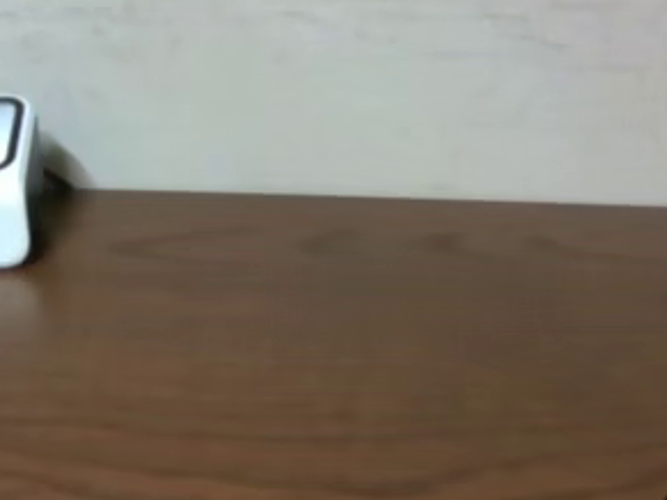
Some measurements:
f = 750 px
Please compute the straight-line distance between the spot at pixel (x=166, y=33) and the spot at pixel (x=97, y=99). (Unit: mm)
The Euclidean distance from the spot at pixel (x=166, y=33) to the spot at pixel (x=97, y=99) measures 77 millimetres.
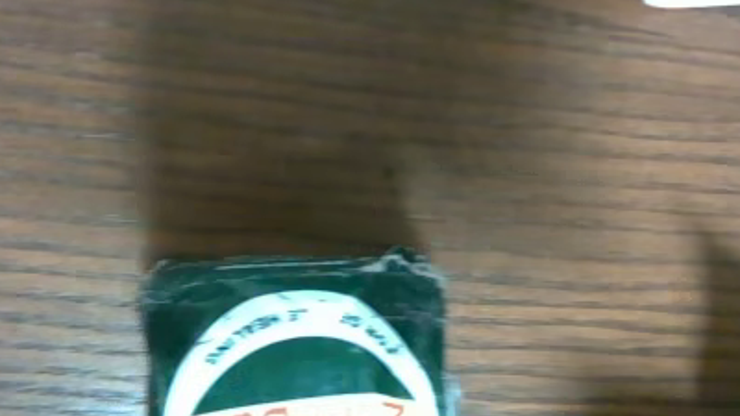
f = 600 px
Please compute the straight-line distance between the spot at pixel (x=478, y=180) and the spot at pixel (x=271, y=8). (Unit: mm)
The Euclidean distance from the spot at pixel (x=478, y=180) to the spot at pixel (x=271, y=8) measures 61 millimetres.
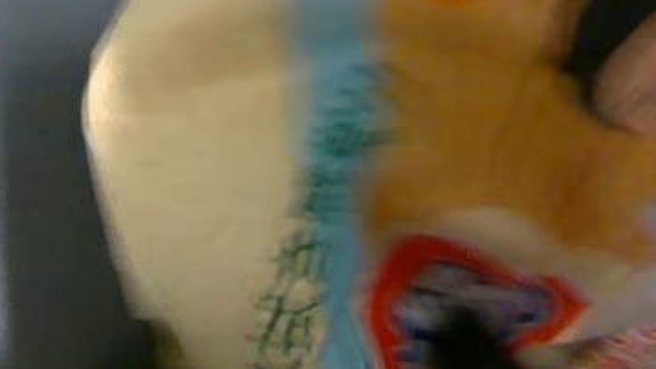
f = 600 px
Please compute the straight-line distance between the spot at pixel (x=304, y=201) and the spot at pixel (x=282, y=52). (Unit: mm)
The Euclidean distance from the spot at pixel (x=304, y=201) to the spot at pixel (x=282, y=52) measures 19 millimetres.
